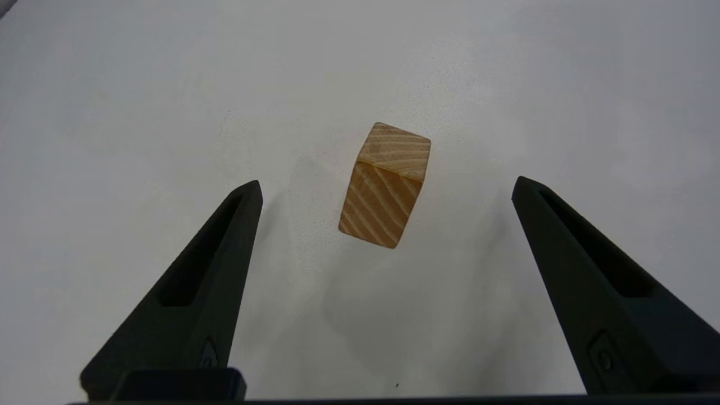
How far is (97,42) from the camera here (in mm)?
161

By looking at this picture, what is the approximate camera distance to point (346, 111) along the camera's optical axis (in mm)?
157

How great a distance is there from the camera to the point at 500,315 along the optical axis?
0.476ft

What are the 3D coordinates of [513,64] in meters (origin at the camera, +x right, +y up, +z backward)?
(0.066, 0.063, -0.159)

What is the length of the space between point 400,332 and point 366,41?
0.125 meters

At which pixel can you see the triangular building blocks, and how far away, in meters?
[385, 185], 0.131 meters

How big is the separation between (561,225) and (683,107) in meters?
0.115

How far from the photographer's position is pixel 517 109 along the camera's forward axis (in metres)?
0.157

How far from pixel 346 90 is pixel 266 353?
114 millimetres

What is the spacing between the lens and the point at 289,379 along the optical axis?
0.142 metres

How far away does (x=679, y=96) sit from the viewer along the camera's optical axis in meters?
0.158

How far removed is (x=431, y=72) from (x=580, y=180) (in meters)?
0.079

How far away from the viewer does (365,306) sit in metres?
0.146

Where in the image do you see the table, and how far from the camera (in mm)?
(112, 113), 156 mm

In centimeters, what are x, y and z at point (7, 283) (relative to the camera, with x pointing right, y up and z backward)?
(-14.5, -3.1, -14.6)

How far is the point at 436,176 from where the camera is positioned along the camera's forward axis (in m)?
0.153
